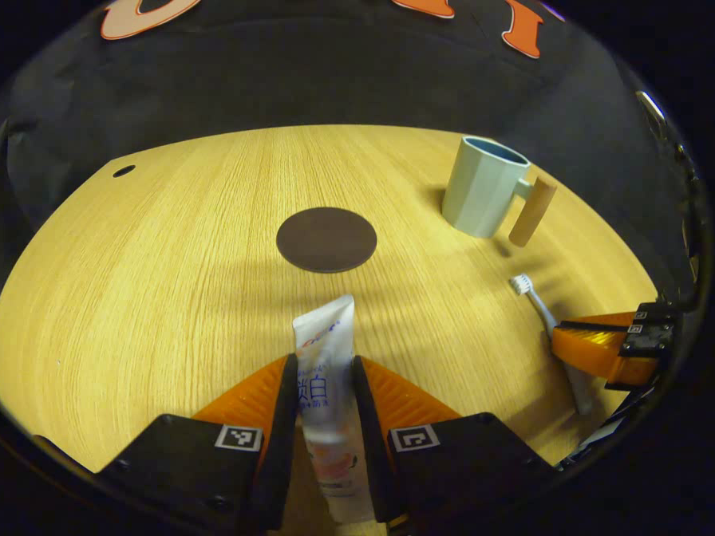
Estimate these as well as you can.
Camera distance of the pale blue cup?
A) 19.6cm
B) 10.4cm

A

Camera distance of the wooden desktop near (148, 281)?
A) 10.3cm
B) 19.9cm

B

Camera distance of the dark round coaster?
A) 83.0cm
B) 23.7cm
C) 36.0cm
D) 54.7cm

B

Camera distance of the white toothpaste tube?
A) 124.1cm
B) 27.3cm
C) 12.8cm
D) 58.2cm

C

